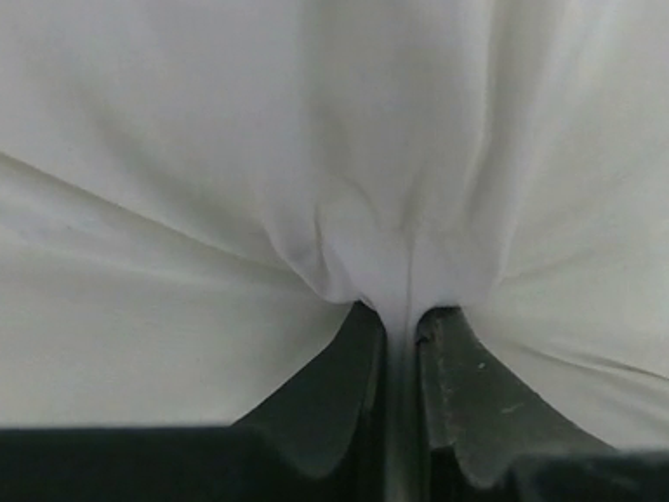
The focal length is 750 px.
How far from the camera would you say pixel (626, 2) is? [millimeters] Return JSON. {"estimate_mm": 134}
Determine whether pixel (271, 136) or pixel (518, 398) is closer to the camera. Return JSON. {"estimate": "pixel (518, 398)"}
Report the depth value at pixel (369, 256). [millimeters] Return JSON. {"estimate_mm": 146}
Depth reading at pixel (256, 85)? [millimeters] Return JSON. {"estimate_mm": 141}
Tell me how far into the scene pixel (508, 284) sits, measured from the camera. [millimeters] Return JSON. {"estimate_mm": 151}
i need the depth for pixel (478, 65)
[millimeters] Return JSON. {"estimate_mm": 133}
